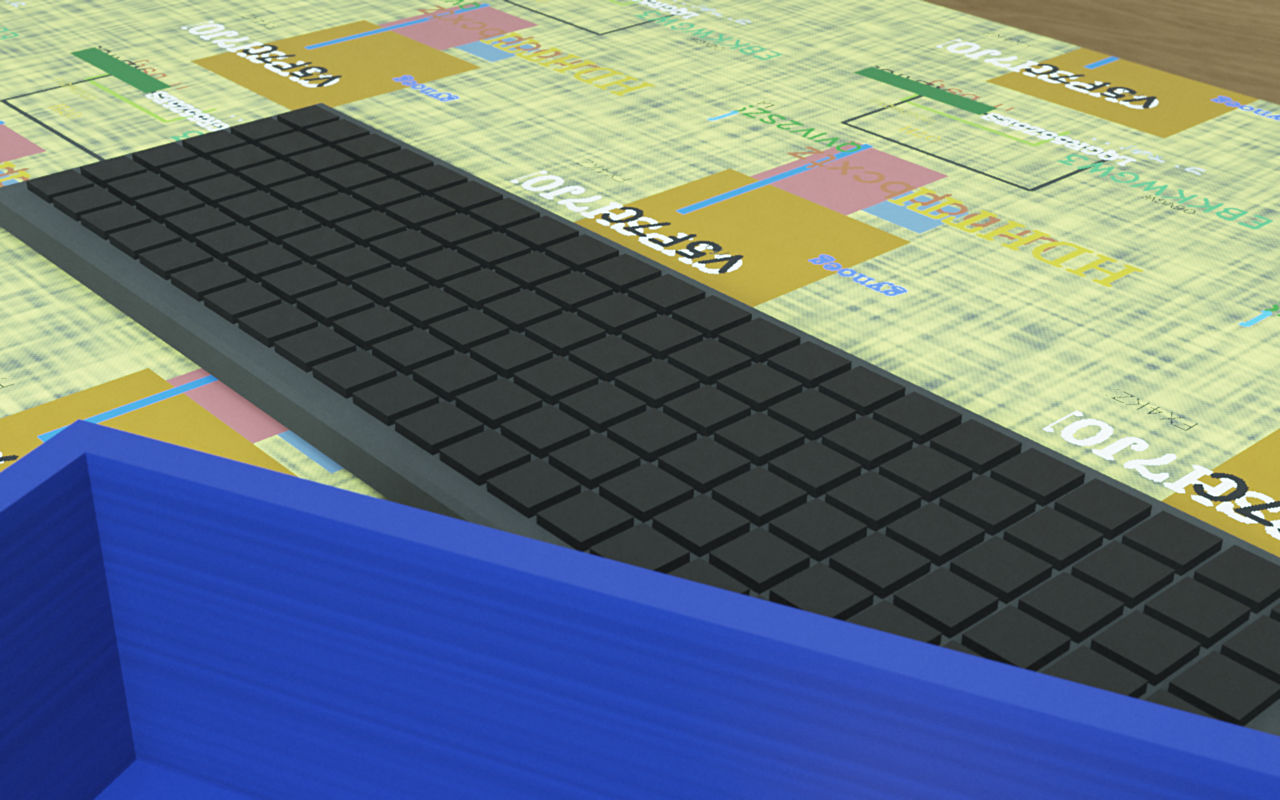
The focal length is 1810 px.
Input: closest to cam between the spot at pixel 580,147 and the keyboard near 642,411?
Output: It looks like the keyboard near 642,411 is nearer.
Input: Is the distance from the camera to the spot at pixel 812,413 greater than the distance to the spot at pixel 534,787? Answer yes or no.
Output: yes
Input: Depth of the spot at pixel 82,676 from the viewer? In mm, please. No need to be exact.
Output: 341 millimeters from the camera.
